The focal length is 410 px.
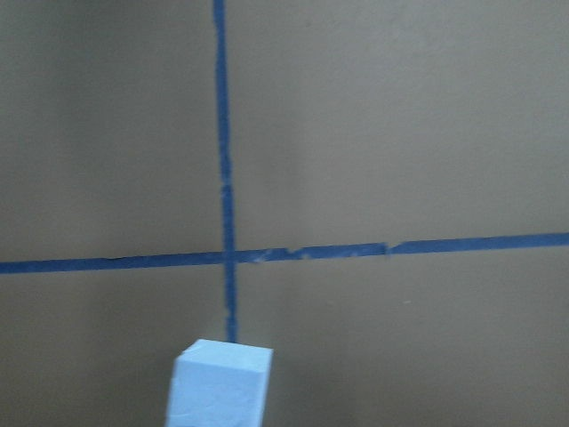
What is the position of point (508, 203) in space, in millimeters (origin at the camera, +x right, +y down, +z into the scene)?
(174, -7, 319)

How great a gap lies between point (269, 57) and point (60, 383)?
1.035ft

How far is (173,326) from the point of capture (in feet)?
1.083

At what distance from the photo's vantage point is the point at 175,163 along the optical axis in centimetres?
33.7

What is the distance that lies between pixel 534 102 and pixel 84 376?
1.380ft

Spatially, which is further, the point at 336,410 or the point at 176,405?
the point at 336,410

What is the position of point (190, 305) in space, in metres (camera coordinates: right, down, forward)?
(-0.076, 0.075, 0.330)

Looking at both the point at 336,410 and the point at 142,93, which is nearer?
the point at 336,410

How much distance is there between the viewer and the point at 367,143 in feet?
1.076

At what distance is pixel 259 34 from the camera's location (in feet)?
1.102

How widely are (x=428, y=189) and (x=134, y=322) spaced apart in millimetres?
258

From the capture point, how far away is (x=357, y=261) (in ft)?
1.064

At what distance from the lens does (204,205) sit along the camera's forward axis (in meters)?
0.334

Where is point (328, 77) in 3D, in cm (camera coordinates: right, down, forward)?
(3.5, -10.8, 33.2)

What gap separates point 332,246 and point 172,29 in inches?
8.74

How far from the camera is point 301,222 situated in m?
0.328

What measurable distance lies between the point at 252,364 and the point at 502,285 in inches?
7.84

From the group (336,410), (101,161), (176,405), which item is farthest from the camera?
(101,161)

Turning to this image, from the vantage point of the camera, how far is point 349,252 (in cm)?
32.5

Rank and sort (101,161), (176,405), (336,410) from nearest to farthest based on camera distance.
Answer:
(176,405) < (336,410) < (101,161)

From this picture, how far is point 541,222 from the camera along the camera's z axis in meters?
0.317

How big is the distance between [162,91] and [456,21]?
0.244 m
